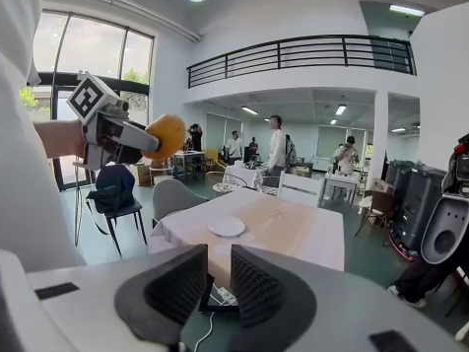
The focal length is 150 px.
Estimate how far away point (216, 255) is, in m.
0.446
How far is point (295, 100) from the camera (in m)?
3.983
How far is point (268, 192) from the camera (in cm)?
185.1
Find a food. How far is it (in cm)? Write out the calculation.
Position in the image: (167, 134)
Opposite edges: (163, 160), (167, 114)
Apparent span = sqrt((167 - 163)^2 + (160 - 114)^2) = 46 px
Physical span: about 7.8 cm
Distance from the camera = focal length * physical span / apparent span = 150 * 7.8 / 46 = 25.4 cm
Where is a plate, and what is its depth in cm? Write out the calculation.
Position in the image: (226, 226)
Opposite edges: (208, 226), (245, 226)
Apparent span = 245 - 208 = 37 px
Physical span: about 15.9 cm
Distance from the camera = focal length * physical span / apparent span = 150 * 15.9 / 37 = 64.5 cm
